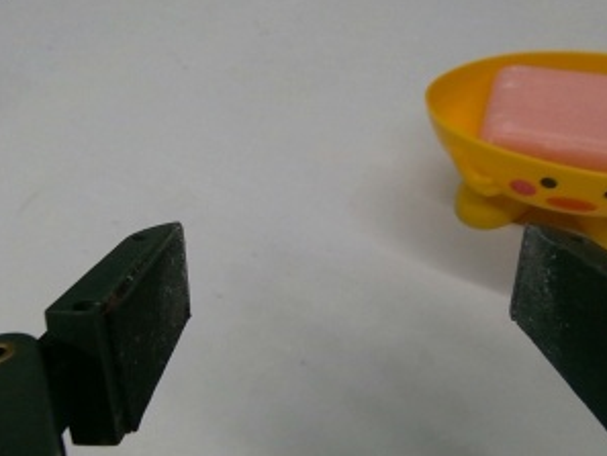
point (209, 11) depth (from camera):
39.9 cm
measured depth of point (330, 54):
32.4 cm
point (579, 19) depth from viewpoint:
30.2 cm
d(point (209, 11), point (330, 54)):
14.4 cm
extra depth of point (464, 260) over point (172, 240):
10.7 cm
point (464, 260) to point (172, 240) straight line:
14.7 cm
